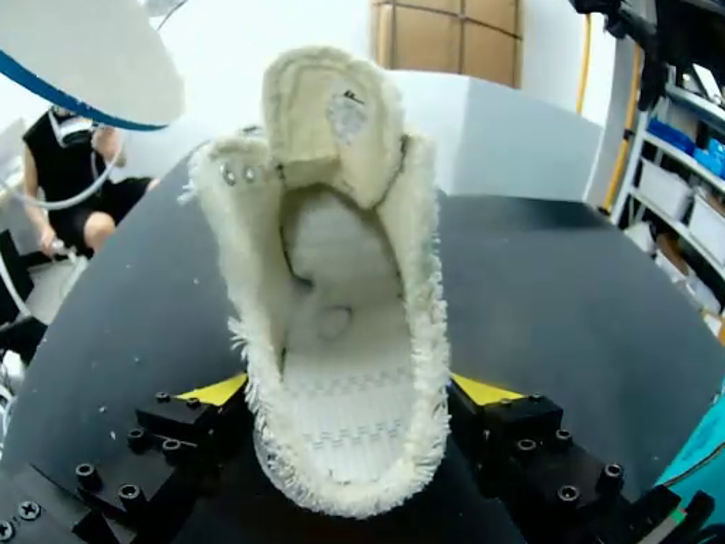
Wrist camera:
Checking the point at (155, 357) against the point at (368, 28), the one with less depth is the point at (155, 357).
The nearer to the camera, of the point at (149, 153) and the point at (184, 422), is the point at (184, 422).
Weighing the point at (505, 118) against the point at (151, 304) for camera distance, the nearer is the point at (151, 304).
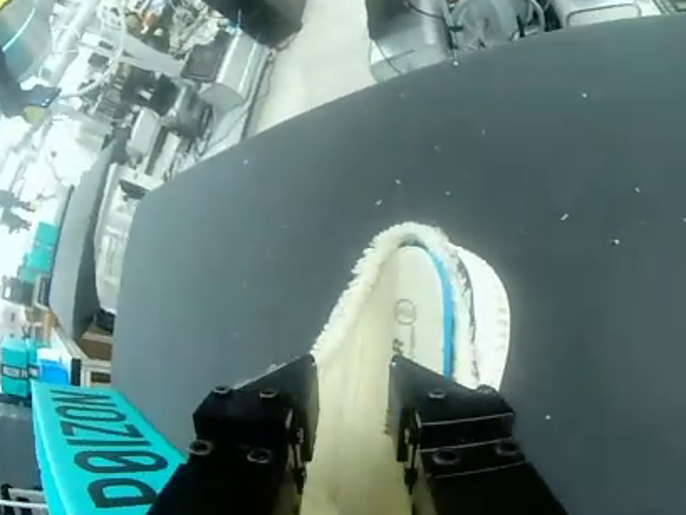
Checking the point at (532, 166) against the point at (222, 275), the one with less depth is the point at (532, 166).
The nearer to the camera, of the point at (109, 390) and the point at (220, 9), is the point at (109, 390).
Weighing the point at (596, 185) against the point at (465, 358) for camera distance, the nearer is the point at (465, 358).
